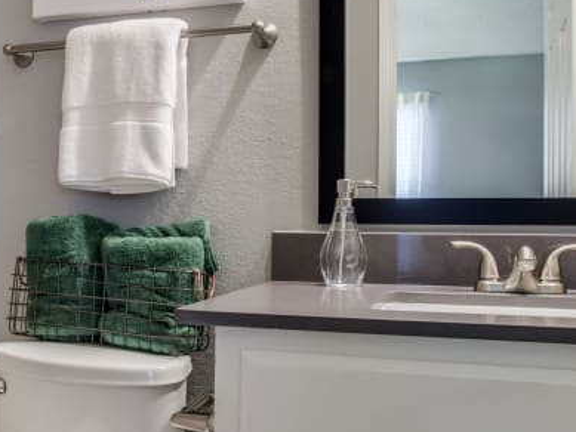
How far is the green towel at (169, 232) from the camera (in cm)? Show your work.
Edge pixels: (123, 229), (216, 272)
Actual size ~ 21.7 cm
Size in pixels = sqrt((216 - 123)**2 + (272 - 229)**2) = 102 px
Focal length ~ 660 px
Depth = focal length * actual size / size in pixels = 660 * 21.7 / 102 = 140.4 cm
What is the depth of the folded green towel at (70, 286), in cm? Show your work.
Edge pixels: (70, 215), (71, 342)
Actual size ~ 26.1 cm
Size in pixels = sqrt((71 - 70)**2 + (342 - 215)**2) = 127 px
Depth = focal length * actual size / size in pixels = 660 * 26.1 / 127 = 135.6 cm
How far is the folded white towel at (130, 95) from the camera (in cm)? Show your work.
Edge pixels: (122, 19), (122, 194)
Actual size ~ 37.2 cm
Size in pixels = 194 - 19 = 175 px
Depth = focal length * actual size / size in pixels = 660 * 37.2 / 175 = 140.3 cm
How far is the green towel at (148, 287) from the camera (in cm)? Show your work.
Edge pixels: (155, 235), (155, 354)
Actual size ~ 23.1 cm
Size in pixels = 354 - 235 = 119 px
Depth = focal length * actual size / size in pixels = 660 * 23.1 / 119 = 128.1 cm
